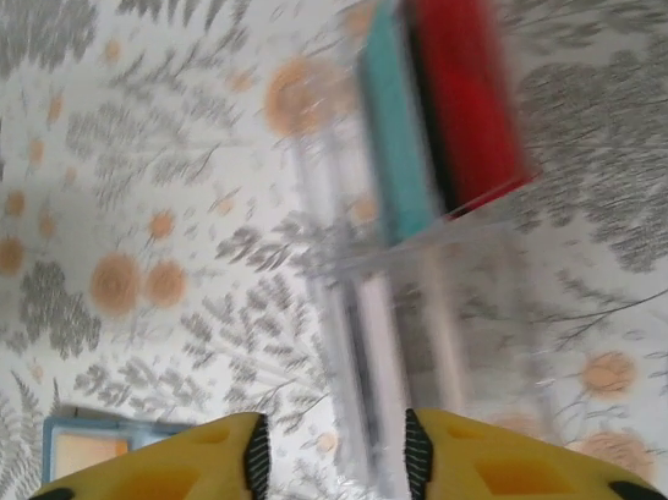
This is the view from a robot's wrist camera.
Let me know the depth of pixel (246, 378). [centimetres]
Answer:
27.7 centimetres
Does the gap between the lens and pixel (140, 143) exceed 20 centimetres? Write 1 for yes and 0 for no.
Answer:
1
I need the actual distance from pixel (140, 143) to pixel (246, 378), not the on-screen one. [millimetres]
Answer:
170 millimetres
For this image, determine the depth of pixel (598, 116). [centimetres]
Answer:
22.3 centimetres
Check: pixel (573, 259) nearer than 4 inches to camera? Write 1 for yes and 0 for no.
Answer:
0
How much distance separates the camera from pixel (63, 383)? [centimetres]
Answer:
32.6 centimetres
